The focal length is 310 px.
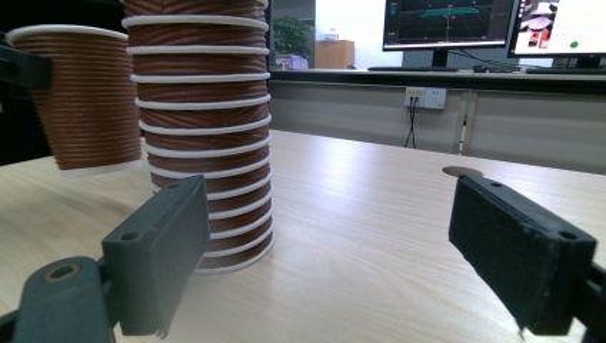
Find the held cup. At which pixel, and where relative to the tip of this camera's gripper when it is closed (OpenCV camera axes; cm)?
[86,100], offset (-17.2, -5.9, 12.0)

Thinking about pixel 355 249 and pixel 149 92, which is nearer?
pixel 149 92

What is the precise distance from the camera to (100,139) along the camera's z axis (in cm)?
24.4

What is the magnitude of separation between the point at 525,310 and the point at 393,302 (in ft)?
0.403

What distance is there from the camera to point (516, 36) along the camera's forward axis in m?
1.404

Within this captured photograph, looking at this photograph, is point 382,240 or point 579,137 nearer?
point 382,240

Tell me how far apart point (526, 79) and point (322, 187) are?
1043mm

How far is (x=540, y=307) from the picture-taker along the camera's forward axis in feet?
0.220

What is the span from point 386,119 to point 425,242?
1.333 metres

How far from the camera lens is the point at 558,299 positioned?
0.066 metres

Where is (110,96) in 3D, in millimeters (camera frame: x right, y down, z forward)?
(-150, -58, 242)

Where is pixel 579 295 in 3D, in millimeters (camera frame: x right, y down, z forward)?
(58, 26, 65)

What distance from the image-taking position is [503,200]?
3.17 inches

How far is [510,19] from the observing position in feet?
4.654

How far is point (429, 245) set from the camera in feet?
0.797

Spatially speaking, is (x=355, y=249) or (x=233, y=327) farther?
(x=355, y=249)

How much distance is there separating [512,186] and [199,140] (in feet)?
1.163

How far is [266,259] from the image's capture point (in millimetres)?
227
